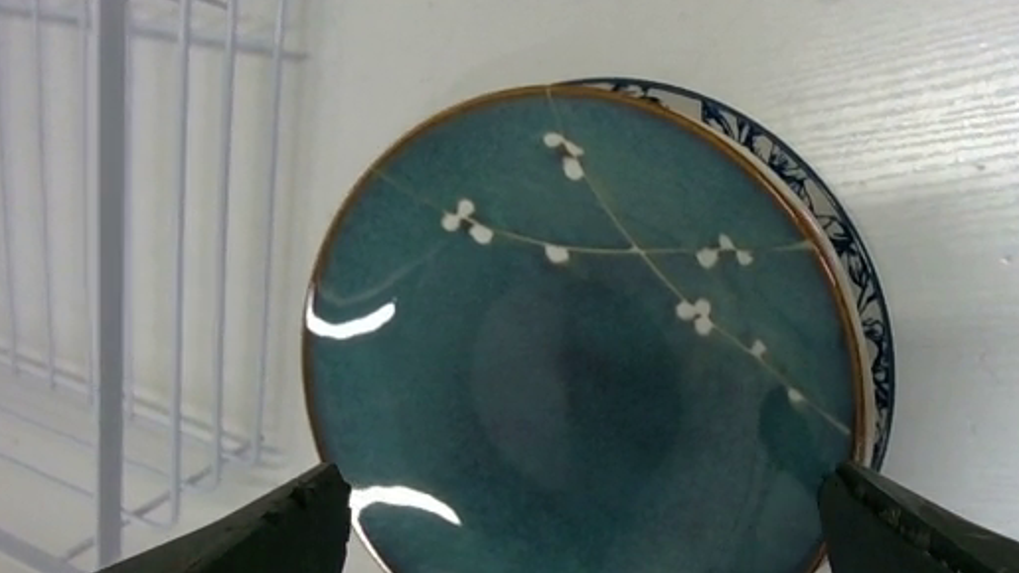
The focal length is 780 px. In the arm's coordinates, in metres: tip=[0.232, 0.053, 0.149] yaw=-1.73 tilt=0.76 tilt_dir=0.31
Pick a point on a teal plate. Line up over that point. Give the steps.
Teal plate: at (579, 356)
Spot straight below the gripper: (727, 366)
Offset right in the picture ≈ -0.056 m
Offset up in the picture ≈ -0.001 m
Picture right, in the arm's axes = (cos(yaw), sin(yaw)) = (cos(-1.73), sin(-1.73)) = (-0.159, -0.987)
Picture up, in the arm's axes = (-sin(yaw), cos(yaw)) = (0.987, -0.159)
Move = offset right * picture right + offset up * picture up = -0.056 * (-0.159, -0.987) + (-0.001) * (0.987, -0.159) = (0.008, 0.055) m
Target = tip + move = (0.232, 0.053) + (0.008, 0.055) = (0.240, 0.108) m
Distance to move = sqrt(0.008^2 + 0.055^2) = 0.056 m
Already lined up (within 0.02 m)? 0.056 >= 0.02, so no
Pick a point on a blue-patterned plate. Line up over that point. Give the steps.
Blue-patterned plate: at (777, 159)
Spot straight below the gripper: (727, 366)
Offset right in the picture ≈ 0.012 m
Offset up in the picture ≈ 0.068 m
Picture right, in the arm's axes = (cos(yaw), sin(yaw)) = (cos(-1.73), sin(-1.73)) = (-0.159, -0.987)
Picture up, in the arm's axes = (-sin(yaw), cos(yaw)) = (0.987, -0.159)
Move = offset right * picture right + offset up * picture up = 0.012 * (-0.159, -0.987) + 0.068 * (0.987, -0.159) = (0.065, -0.023) m
Target = tip + move = (0.232, 0.053) + (0.065, -0.023) = (0.297, 0.030) m
Distance to move = sqrt(0.065^2 + (-0.023)^2) = 0.069 m
Already lined up (within 0.02 m)? 0.069 >= 0.02, so no
